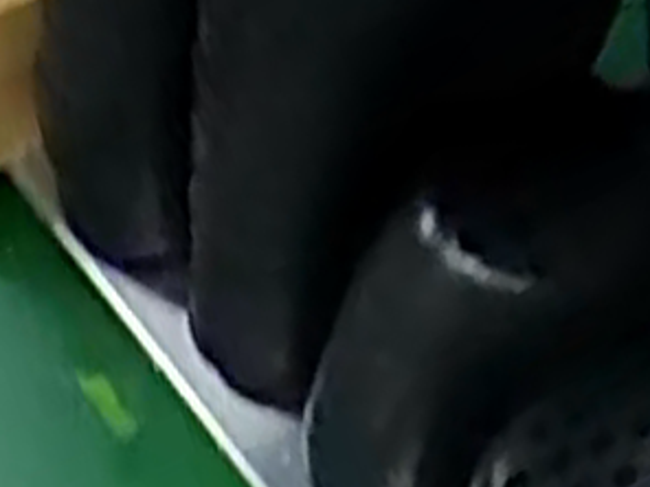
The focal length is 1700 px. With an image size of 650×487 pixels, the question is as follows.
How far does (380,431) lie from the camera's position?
0.59 meters

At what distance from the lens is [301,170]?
23.29 inches

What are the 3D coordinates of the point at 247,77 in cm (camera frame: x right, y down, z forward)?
(-2.6, -5.5, 56.5)

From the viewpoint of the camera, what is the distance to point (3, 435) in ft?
2.47

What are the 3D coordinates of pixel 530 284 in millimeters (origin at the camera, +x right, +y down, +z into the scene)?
(63, 12, 521)

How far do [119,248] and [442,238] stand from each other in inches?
9.86

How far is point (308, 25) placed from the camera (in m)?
0.56

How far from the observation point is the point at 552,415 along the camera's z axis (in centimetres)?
53.1

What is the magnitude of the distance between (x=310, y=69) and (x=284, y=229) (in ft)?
0.21

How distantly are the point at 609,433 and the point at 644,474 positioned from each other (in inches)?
0.70

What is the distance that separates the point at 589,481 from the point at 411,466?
0.11 metres

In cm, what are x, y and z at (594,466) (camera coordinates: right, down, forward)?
(8.2, 6.8, 51.7)

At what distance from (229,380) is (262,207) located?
0.383ft

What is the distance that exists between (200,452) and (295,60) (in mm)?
226

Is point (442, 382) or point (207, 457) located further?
point (207, 457)

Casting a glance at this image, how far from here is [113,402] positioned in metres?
0.73

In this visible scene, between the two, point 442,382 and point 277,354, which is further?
point 277,354

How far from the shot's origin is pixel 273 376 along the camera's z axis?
0.69m

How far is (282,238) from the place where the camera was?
0.61 meters

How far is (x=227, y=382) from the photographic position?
2.279ft
